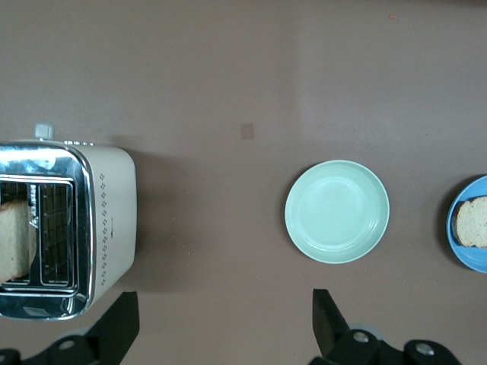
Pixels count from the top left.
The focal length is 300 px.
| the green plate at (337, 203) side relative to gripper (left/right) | Right. |
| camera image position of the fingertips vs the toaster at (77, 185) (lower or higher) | Lower. |
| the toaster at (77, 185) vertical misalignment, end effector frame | 4.2cm up. |
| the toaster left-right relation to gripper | Left. |
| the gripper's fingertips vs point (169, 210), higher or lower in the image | Lower. |
